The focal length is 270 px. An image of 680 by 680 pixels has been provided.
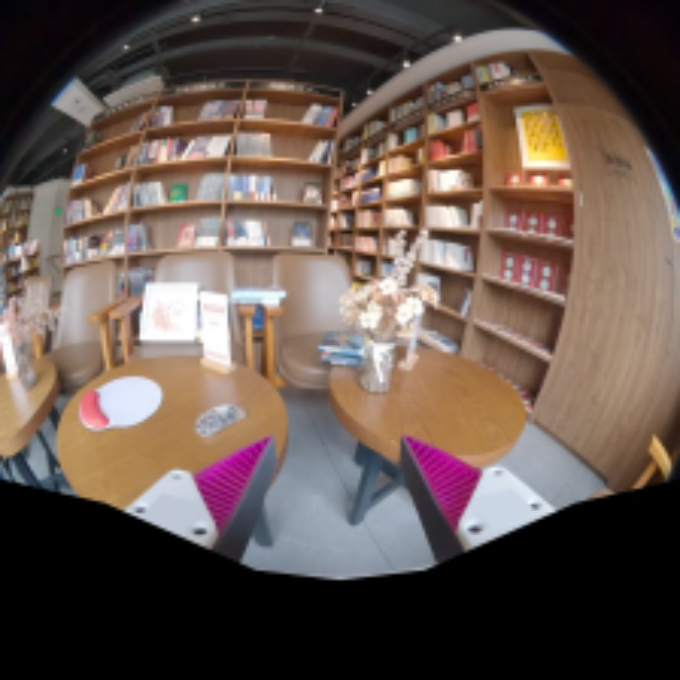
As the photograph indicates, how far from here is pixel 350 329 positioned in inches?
58.04

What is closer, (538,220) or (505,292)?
(538,220)

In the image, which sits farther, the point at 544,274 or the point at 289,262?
the point at 544,274

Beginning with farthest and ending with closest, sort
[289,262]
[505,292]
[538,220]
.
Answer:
1. [505,292]
2. [538,220]
3. [289,262]

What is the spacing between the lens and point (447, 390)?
730 millimetres

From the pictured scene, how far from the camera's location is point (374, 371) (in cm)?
66.9

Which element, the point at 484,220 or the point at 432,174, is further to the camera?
the point at 432,174

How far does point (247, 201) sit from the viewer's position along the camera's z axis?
1829mm

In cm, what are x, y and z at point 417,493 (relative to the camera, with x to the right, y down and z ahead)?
(3.7, 7.4, 10.8)

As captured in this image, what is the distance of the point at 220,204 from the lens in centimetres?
181.0

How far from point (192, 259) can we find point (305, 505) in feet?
4.17

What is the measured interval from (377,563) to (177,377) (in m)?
0.86

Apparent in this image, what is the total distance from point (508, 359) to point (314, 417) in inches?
65.33

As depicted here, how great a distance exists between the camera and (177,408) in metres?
0.50

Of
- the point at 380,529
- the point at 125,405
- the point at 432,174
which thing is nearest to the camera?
the point at 125,405

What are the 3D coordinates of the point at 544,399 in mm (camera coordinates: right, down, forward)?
(1390, 409, 1362)

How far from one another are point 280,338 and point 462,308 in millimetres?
1618

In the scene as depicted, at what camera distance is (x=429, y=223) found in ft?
7.67

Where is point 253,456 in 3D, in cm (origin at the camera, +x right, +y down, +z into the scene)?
(-4.5, 6.1, 12.3)

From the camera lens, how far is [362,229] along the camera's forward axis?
359.4 cm

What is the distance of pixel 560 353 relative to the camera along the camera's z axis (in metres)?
1.24

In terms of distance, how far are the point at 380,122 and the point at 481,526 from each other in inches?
170.79

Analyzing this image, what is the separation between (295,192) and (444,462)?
8.456 ft
